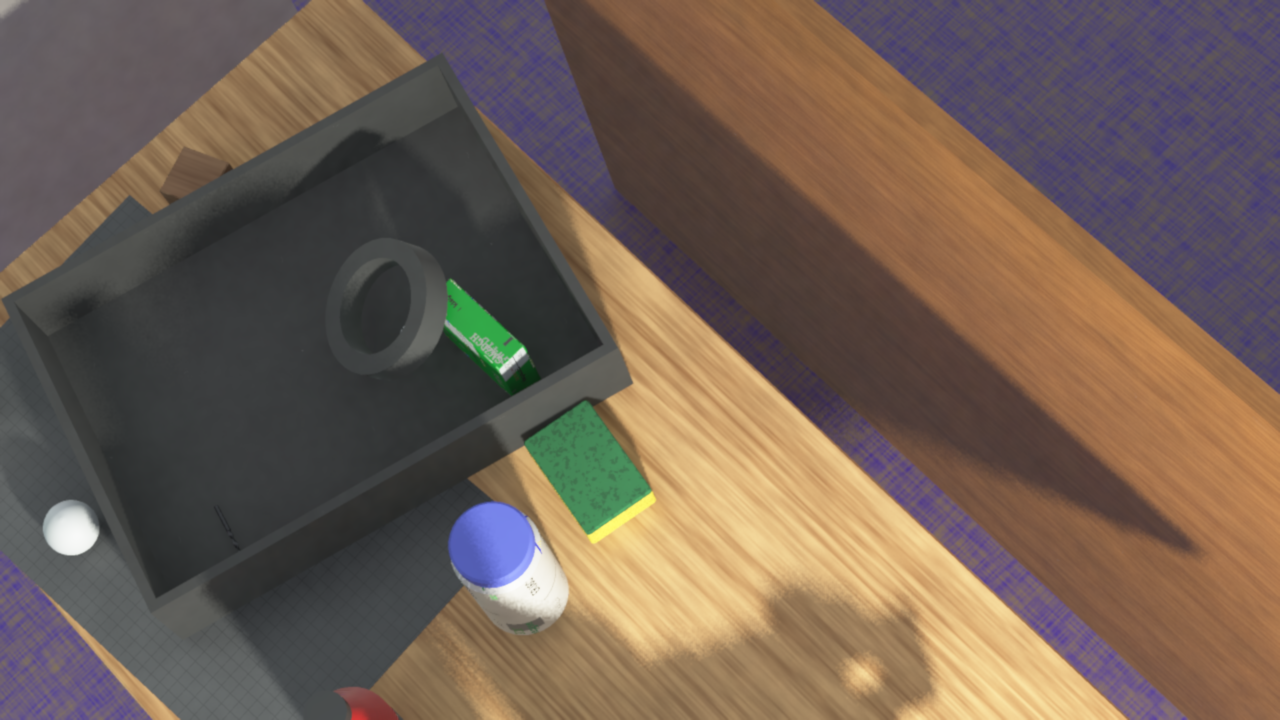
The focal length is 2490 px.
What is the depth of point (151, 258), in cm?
201.2
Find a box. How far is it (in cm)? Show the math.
Location: (488, 342)
Edges: (448, 306), (531, 384)
Span in pixels = √((531 − 448)² + (384 − 306)²) = 114 px
True span ≈ 9.0 cm
Distance = focal length × true span ÷ span in pixels = 2490 × 9.0 ÷ 114 = 196.6 cm
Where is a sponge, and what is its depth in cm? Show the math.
Location: (590, 471)
Edges: (555, 421), (625, 521)
Span in pixels = √((625 − 555)² + (521 − 421)²) = 122 px
True span ≈ 9.6 cm
Distance = focal length × true span ÷ span in pixels = 2490 × 9.6 ÷ 122 = 195.9 cm
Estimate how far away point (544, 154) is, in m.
2.828
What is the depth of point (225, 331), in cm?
200.8
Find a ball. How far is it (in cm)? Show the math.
Location: (71, 527)
Edges: (43, 527), (98, 527)
Span in pixels = 98 − 43 = 55 px
True span ≈ 4.2 cm
Distance = focal length × true span ÷ span in pixels = 2490 × 4.2 ÷ 55 = 190.1 cm
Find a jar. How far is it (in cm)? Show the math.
Location: (508, 568)
Edges: (472, 595), (544, 541)
Span in pixels = √((544 − 472)² + (595 − 541)²) = 90 px
True span ≈ 6.4 cm
Distance = focal length × true span ÷ span in pixels = 2490 × 6.4 ÷ 90 = 177.1 cm
